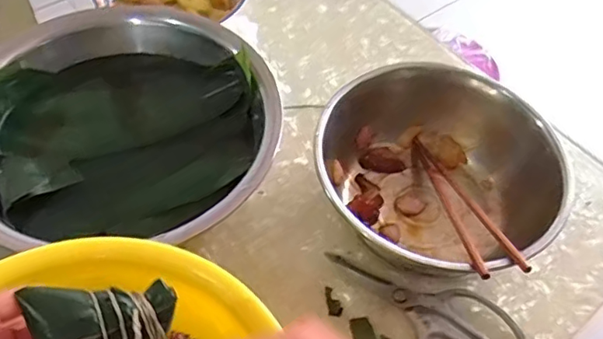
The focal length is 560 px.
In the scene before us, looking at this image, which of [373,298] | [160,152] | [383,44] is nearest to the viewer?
[373,298]

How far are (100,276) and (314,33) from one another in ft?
1.601

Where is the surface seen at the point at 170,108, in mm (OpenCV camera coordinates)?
(-152, -71, 650)

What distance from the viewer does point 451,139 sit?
668 millimetres

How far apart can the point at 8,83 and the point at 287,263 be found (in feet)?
1.188

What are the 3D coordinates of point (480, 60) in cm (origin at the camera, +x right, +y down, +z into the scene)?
(32.8, -20.0, 102.7)

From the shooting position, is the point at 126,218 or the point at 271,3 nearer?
the point at 126,218

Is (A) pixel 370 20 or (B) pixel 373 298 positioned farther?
(A) pixel 370 20

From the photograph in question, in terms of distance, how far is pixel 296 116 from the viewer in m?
0.701

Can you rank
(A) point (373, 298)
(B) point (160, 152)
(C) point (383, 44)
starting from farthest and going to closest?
(C) point (383, 44), (B) point (160, 152), (A) point (373, 298)

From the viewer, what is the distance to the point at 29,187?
55.0 cm

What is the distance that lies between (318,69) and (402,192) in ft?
0.708

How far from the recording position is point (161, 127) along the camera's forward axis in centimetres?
64.1

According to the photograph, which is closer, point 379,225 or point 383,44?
point 379,225

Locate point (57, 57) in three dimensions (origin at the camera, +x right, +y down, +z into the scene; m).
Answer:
(-0.285, -0.130, 0.656)

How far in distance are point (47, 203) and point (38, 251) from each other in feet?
0.460

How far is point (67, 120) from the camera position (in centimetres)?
64.6

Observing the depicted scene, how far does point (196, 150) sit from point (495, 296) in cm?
34.9

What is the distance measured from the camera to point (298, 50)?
79.0 centimetres

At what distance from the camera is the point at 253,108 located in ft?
2.038

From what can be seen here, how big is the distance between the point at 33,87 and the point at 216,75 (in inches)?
8.42

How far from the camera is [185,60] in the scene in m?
0.656

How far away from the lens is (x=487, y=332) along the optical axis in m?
0.556
